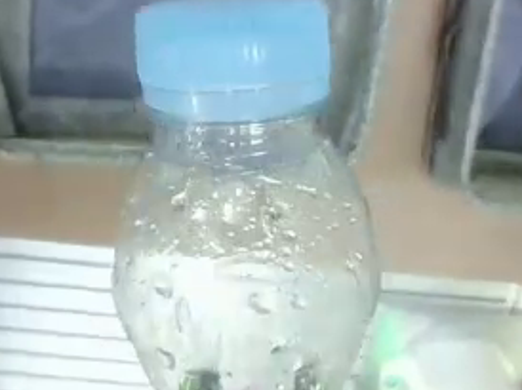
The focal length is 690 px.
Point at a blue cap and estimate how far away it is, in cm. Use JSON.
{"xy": [233, 56], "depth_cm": 9.4}
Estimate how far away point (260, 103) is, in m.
0.10
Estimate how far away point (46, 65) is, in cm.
50.9
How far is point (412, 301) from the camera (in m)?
0.81
